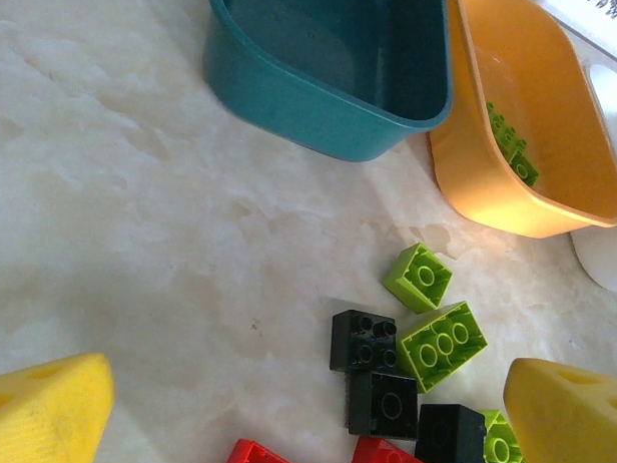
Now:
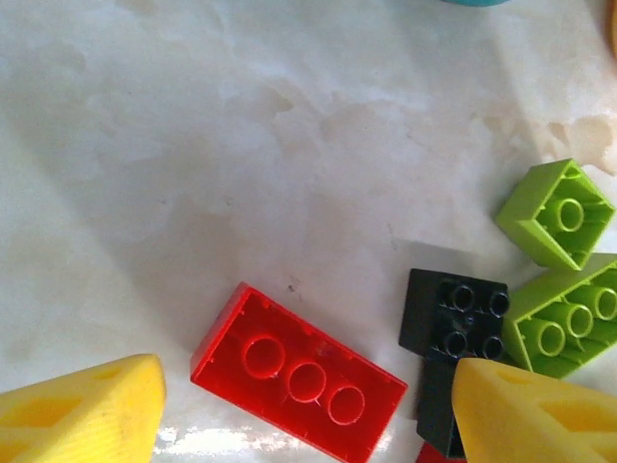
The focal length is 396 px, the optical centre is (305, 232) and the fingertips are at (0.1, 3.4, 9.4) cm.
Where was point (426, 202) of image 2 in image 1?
[338, 273]
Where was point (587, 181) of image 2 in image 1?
[432, 256]
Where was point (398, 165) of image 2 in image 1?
[318, 249]
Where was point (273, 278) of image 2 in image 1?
[242, 319]
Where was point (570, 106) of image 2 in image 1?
[420, 218]
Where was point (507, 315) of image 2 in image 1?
[396, 337]
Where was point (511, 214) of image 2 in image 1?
[391, 277]
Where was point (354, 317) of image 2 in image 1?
[297, 348]
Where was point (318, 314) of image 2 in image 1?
[272, 345]
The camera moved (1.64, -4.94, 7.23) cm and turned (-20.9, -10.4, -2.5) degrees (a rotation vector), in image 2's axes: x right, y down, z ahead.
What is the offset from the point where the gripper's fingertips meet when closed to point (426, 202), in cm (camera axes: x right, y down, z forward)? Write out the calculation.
Match in image 1: (338, 273)
Lens distortion: small
With the camera's turn undone = (338, 273) rotated by (20.9, 10.4, 2.5) degrees = (417, 128)
Parallax in y = 128 − 202 = -74 px
Pixels from centre = 128 − 232 = -104 px
Depth = (focal length × move down − pixels from centre × move ahead) ÷ parallax = (396 × (-4.94) − (-104) × 7.23) ÷ (-74) = (-1956.24 − (-751.92)) ÷ (-74) = -1204.32 ÷ (-74) = 16.3 cm
Right of the camera = (x − centre x) × depth ÷ focal length = (426 − 305) × 16.3 ÷ 396 = 5.0 cm
Down from the camera = (y − centre y) × depth ÷ focal length = (202 − 232) × 16.3 ÷ 396 = -1.2 cm
Offset = (right, down, depth) − fingertips = (5.0, -1.2, 16.3) − (0.1, 3.4, 9.4) = (4.9, -4.6, 6.9) cm
Is that point where the fingertips would close? no
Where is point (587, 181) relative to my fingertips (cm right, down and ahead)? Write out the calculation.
Match in image 1: (432, 256)
Lens distortion: small
With the camera's turn undone = (432, 256) rotated by (20.9, 10.4, 2.5) degrees = (528, 111)
Parallax in y = 111 − 181 = -70 px
Pixels from centre = 111 − 232 = -121 px
Depth = (focal length × move down − pixels from centre × move ahead) ÷ parallax = (396 × (-4.94) − (-121) × 7.23) ÷ (-70) = (-1956.24 − (-874.83)) ÷ (-70) = -1081.41 ÷ (-70) = 15.4 cm
Right of the camera = (x − centre x) × depth ÷ focal length = (587 − 305) × 15.4 ÷ 396 = 11.0 cm
Down from the camera = (y − centre y) × depth ÷ focal length = (181 − 232) × 15.4 ÷ 396 = -2.0 cm
Offset = (right, down, depth) − fingertips = (11.0, -2.0, 15.4) − (0.1, 3.4, 9.4) = (10.9, -5.4, 6.0) cm
Is that point where the fingertips would close? no
